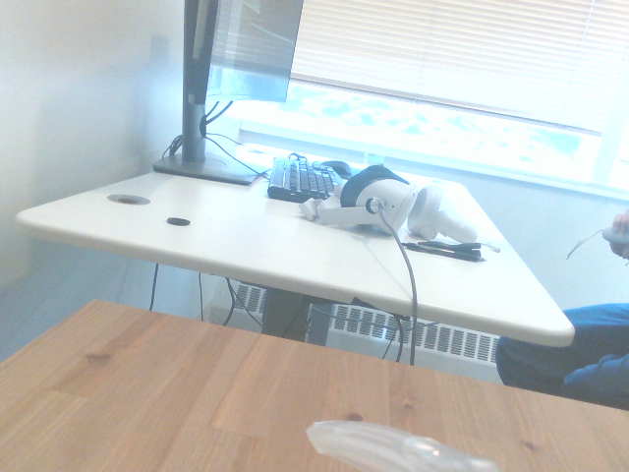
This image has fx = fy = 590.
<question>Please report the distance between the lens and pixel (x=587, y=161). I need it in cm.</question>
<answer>225.6 cm</answer>
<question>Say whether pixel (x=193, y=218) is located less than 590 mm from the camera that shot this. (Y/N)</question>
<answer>N</answer>
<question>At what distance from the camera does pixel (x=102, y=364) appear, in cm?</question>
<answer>51.6 cm</answer>
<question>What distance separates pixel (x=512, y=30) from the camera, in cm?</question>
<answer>218.0 cm</answer>
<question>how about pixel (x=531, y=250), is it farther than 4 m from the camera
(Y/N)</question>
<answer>N</answer>
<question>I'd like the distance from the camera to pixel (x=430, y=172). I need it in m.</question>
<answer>2.292 m</answer>
